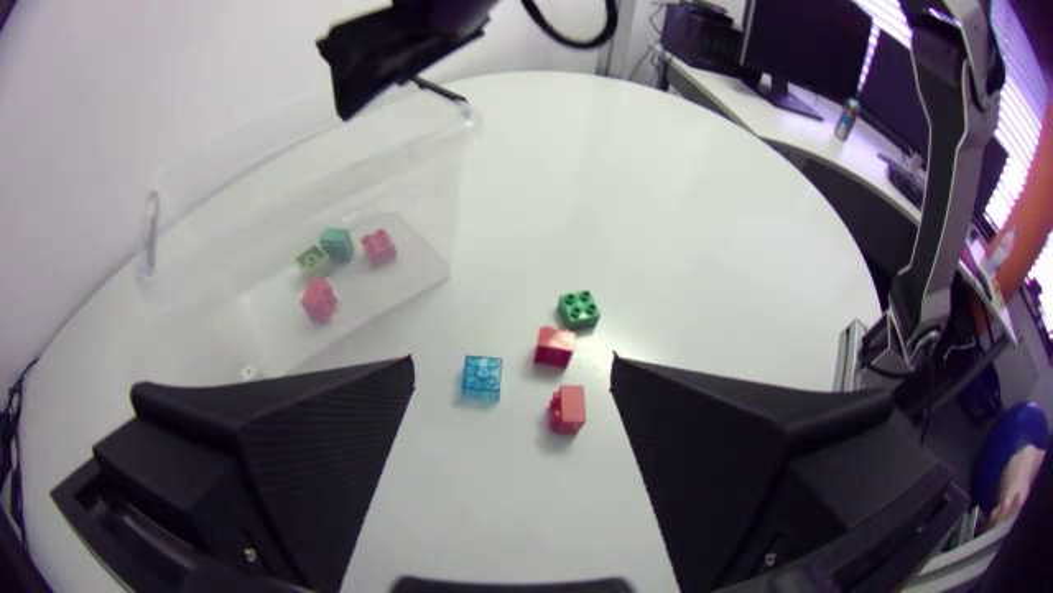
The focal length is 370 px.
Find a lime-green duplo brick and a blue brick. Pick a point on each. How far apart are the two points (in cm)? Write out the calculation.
Lime-green duplo brick: at (579, 312), depth ≈ 34.4 cm
Blue brick: at (481, 379), depth ≈ 29.7 cm
Offset in the image plane ≈ 10.2 cm
Depth offset = 34.4 - 29.7 = 4.7 cm
Straight-line distance = sqrt(offset in the image plane^2 + depth offset^2) = sqrt(10.2^2 + 4.7^2) = 11.2 cm
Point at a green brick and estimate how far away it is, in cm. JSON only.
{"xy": [338, 246], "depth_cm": 25.2}
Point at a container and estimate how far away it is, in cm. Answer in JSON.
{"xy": [305, 173], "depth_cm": 34.3}
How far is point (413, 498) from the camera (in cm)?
24.2
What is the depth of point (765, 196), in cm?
54.9
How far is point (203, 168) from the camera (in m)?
0.26
